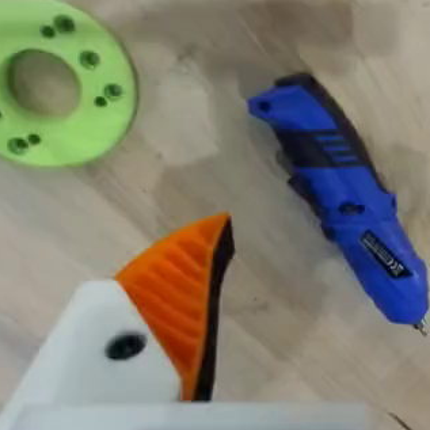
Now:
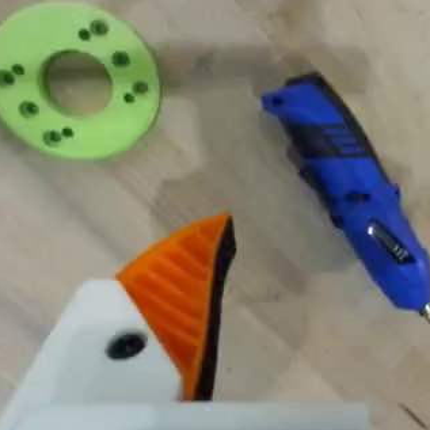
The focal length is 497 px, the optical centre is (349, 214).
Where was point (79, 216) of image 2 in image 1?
[51, 224]
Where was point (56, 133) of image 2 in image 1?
[22, 140]
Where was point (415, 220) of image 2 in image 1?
[412, 231]
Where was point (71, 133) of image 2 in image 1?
[38, 140]
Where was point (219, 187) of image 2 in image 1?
[202, 194]
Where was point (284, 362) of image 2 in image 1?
[271, 372]
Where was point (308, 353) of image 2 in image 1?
[297, 363]
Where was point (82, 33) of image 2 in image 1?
[44, 30]
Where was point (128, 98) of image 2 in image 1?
[99, 102]
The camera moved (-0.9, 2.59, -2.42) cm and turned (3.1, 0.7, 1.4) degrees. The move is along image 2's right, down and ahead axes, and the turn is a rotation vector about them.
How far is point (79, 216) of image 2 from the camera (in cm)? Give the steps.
Match in image 1: (51, 224)
Lens distortion: small
With the camera's turn undone = (51, 224) rotated by (-3.1, -0.7, -1.4) degrees = (42, 259)
Disparity in y = 259 - 216 = 43 px
Pixels from centre = 259 - 214 = 45 px
Depth = (focal length * move down - pixels from centre * move ahead) / disparity = (497 * 2.59 - 45 * (-2.42)) / 43 = (1287.23 - (-108.9)) / 43 = 1396.13 / 43 = 32.5 cm
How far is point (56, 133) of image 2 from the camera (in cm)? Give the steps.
Match in image 1: (22, 140)
Lens distortion: small
With the camera's turn undone = (22, 140) rotated by (-3.1, -0.7, -1.4) degrees = (14, 175)
Disparity in x = 14 - 56 = -42 px
Pixels from centre = 14 - 349 = -335 px
Depth = (focal length * move right - pixels from centre * move ahead) / disparity = (497 * (-0.9) - (-335) * (-2.42)) / (-42) = (-447.3 - 810.7) / (-42) = -1258 / (-42) = 30.0 cm
